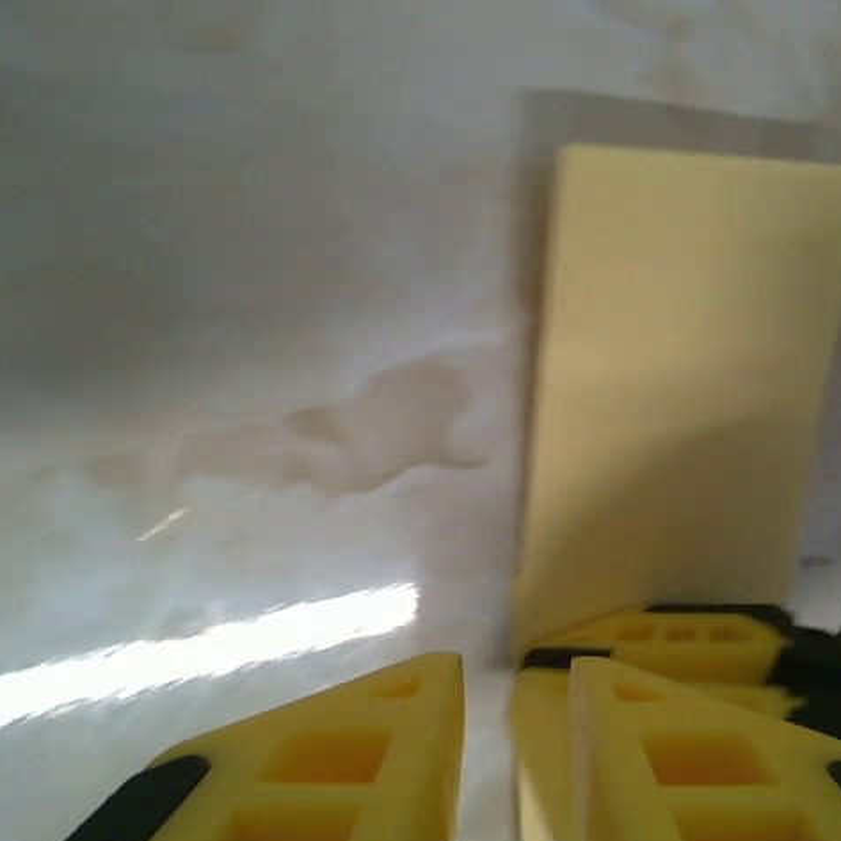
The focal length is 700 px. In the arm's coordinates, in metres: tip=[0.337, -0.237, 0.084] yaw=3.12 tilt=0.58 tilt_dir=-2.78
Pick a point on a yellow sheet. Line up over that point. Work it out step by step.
Yellow sheet: at (699, 267)
Going straight down, the gripper lands at: (352, 525)
Gap right in the image ≈ 0.092 m
Gap up in the image ≈ 0.054 m
Image right, in the arm's axes = (cos(yaw), sin(yaw)) = (cos(3.12), sin(3.12)) = (-1.000, 0.022)
Image up, in the arm's axes = (-sin(yaw), cos(yaw)) = (-0.022, -1.000)
Move = gap right × image right + gap up × image up = 0.092 × (-1.000, 0.022) + 0.054 × (-0.022, -1.000) = (-0.093, -0.052) m
Target = tip + move = (0.337, -0.237) + (-0.093, -0.052) = (0.244, -0.289) m
Length of the move = √((-0.093)² + (-0.052)²) = 0.107 m
Already lined up (within 0.02 m)? 0.107 ≥ 0.02, so no
